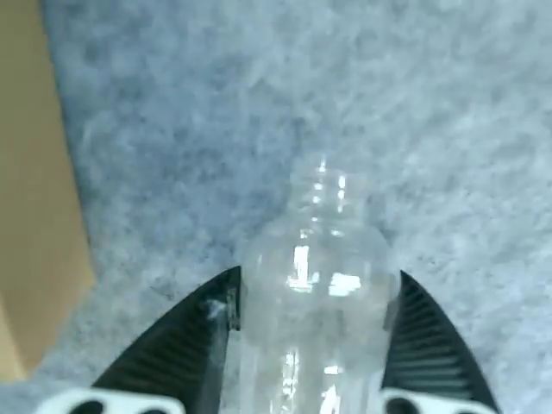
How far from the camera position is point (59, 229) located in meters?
0.105

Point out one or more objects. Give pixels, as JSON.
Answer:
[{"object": "clear bottle", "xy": [315, 250]}]

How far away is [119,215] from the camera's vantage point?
0.120 metres

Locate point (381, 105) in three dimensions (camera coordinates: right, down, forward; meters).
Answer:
(0.026, -0.027, 0.104)

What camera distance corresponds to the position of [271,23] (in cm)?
9.8

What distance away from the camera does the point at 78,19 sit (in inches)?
3.86

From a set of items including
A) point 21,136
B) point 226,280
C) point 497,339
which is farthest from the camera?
point 497,339

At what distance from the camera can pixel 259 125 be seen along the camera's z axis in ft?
0.353

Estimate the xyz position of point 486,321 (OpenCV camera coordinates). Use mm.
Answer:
(68, 39, 132)

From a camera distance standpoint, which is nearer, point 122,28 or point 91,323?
point 122,28

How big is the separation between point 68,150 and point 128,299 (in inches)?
2.10

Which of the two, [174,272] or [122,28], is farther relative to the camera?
[174,272]

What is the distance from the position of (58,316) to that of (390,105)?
105 mm

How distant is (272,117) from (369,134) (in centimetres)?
2.7

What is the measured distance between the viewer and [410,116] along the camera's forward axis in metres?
0.105

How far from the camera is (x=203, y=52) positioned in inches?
3.97

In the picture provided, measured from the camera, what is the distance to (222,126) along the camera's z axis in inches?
4.25

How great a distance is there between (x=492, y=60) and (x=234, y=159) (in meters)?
0.073
